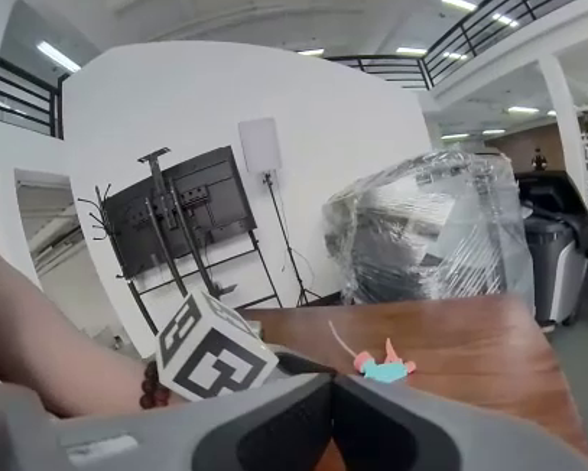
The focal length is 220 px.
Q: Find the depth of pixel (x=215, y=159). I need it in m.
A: The distance from the camera to pixel (x=215, y=159) is 1.65 m.
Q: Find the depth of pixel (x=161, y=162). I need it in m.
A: The distance from the camera to pixel (x=161, y=162) is 1.66 m.
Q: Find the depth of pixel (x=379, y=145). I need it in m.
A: The distance from the camera to pixel (x=379, y=145) is 1.97 m.
